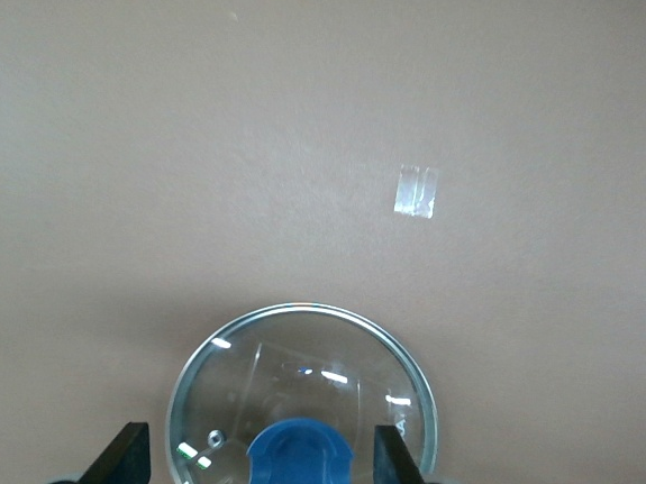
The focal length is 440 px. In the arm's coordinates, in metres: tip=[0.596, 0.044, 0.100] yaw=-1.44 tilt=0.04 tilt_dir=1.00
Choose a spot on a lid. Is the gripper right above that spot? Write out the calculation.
Lid: pixel (280, 400)
Going straight down, the gripper lands at: (279, 360)
Offset right in the image ≈ 0.000 m
Offset up in the image ≈ -0.026 m
Image right, in the arm's axes = (cos(yaw), sin(yaw)) = (cos(-1.44), sin(-1.44)) = (0.130, -0.991)
Image up, in the arm's axes = (-sin(yaw), cos(yaw)) = (0.991, 0.130)
Move = offset right · image right + offset up · image up = 0.000 · (0.130, -0.991) + (-0.026) · (0.991, 0.130) = (-0.026, -0.003) m
New position = tip + move = (0.596, 0.044) + (-0.026, -0.003) = (0.570, 0.041) m
Length of the move = √((-0.026)² + (-0.003)²) = 0.026 m
Lined up (within 0.02 m)? 0.026 ≥ 0.02, so no
